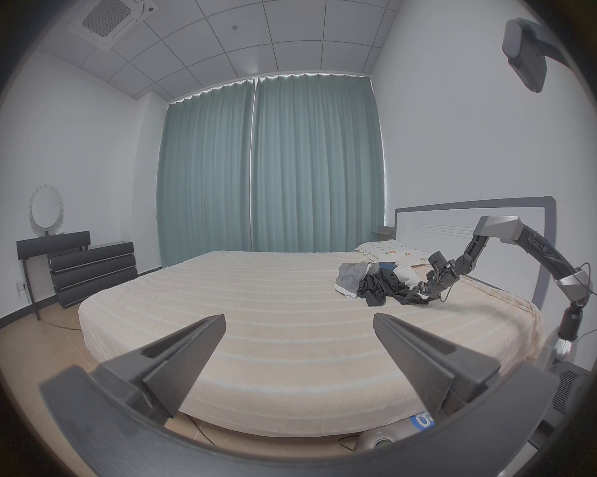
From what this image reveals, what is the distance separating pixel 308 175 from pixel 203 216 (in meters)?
1.523

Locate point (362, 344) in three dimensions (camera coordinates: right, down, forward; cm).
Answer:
(17.7, 29.1, 37.7)

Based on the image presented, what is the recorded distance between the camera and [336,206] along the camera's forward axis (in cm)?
193.1

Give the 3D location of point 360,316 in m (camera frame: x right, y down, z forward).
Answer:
(0.221, 0.276, 0.513)

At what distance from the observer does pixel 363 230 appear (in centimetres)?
196.3

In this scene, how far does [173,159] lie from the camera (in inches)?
75.98

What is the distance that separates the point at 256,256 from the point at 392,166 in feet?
5.856

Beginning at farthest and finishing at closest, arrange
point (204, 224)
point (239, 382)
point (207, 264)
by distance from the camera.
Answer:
point (204, 224), point (207, 264), point (239, 382)

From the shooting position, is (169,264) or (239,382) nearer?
(239,382)

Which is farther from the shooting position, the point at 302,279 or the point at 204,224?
the point at 204,224

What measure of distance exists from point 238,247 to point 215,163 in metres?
1.192

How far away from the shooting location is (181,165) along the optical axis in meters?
1.941

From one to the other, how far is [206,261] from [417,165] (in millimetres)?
2010

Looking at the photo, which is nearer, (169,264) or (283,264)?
(283,264)

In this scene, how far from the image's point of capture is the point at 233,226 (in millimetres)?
2025

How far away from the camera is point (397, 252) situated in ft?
3.503

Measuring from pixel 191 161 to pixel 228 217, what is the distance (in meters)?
1.039

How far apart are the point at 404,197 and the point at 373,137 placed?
97.2 cm

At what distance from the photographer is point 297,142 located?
6.046 feet

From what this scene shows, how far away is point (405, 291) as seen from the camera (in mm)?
609

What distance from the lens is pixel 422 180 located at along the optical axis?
109.8cm

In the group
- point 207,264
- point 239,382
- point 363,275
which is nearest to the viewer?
point 239,382

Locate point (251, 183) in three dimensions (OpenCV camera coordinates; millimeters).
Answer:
(-585, -688, 1938)
